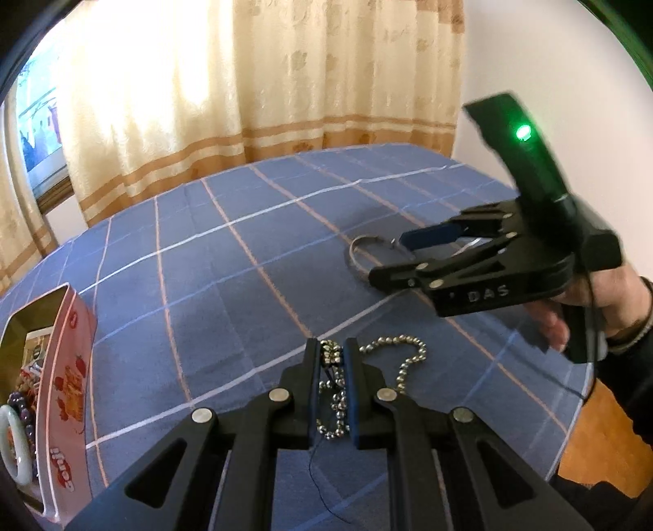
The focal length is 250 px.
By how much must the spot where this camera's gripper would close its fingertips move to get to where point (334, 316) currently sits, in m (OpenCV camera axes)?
(0.005, -0.010, 0.045)

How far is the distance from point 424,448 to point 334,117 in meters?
1.037

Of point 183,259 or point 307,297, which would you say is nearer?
point 307,297

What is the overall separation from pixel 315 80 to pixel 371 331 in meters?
0.839

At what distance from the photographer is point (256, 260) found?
0.221m

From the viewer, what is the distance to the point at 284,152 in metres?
0.759

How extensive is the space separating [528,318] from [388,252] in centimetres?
14.7

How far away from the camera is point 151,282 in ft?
0.653

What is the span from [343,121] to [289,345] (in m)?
1.000

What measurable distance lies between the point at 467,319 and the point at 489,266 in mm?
74

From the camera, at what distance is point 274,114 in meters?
0.662

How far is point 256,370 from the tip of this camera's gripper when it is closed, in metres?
0.050

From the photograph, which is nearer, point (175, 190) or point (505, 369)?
point (505, 369)

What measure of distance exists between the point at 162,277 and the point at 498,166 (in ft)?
5.636

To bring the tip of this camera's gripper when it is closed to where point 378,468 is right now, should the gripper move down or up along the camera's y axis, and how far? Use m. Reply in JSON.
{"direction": "down", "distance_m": 0.061}

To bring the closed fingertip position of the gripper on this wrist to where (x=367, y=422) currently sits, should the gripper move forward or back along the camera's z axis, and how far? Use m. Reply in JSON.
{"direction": "back", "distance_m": 0.065}

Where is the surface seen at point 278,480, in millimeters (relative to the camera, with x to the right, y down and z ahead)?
(-25, 100, 95)

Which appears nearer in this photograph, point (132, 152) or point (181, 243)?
point (181, 243)

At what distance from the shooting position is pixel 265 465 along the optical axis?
47 millimetres

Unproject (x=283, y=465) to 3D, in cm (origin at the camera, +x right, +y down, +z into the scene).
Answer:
(-2.3, 9.4, 10.2)

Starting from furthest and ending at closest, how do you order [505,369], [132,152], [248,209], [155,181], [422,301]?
[155,181] > [132,152] > [248,209] > [422,301] > [505,369]

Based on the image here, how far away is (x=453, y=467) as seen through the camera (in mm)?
49

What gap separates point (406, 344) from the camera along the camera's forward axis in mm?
158

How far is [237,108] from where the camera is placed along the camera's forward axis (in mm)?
573

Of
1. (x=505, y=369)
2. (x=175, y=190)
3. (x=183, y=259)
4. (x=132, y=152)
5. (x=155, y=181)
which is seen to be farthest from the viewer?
(x=155, y=181)

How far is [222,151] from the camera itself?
670 millimetres

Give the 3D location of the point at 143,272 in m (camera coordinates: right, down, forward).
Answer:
(-0.192, -0.009, 0.208)
